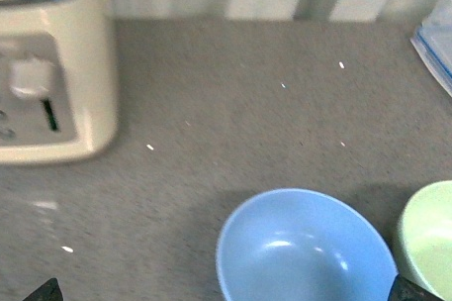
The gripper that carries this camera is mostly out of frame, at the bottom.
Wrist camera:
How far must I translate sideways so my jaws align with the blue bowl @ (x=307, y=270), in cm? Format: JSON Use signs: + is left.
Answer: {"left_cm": -10.6}
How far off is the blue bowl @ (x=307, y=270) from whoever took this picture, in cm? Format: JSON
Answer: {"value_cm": 36.3}
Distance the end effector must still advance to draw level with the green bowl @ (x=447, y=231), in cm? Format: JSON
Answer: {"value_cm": 25.2}
